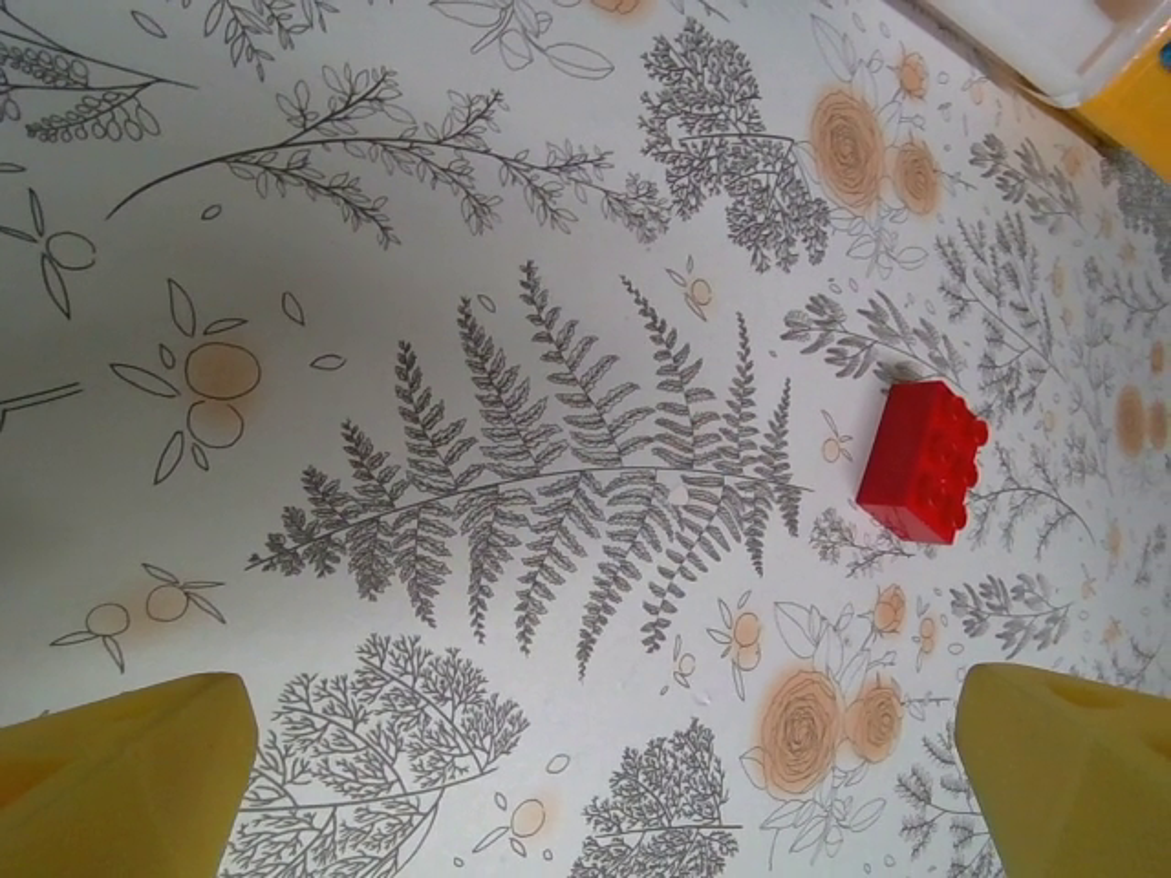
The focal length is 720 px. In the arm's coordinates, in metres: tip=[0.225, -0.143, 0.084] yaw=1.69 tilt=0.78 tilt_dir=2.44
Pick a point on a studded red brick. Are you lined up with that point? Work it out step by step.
Studded red brick: pixel (919, 460)
Where the gripper would land, going straight down: (404, 617)
Error right in the image ~ 0.166 m
Error up in the image ~ 0.032 m
Image right, in the arm's axes = (cos(yaw), sin(yaw)) = (cos(1.69), sin(1.69)) = (-0.119, 0.993)
Image up, in the arm's axes = (-sin(yaw), cos(yaw)) = (-0.993, -0.119)
Move = error right * image right + error up * image up = 0.166 * (-0.119, 0.993) + 0.032 * (-0.993, -0.119) = (-0.052, 0.161) m
Target = tip + move = (0.225, -0.143) + (-0.052, 0.161) = (0.173, 0.018) m
Distance to move = sqrt((-0.052)**2 + 0.161**2) = 0.169 m
Lined up (within 0.02 m)? 0.169 >= 0.02, so no
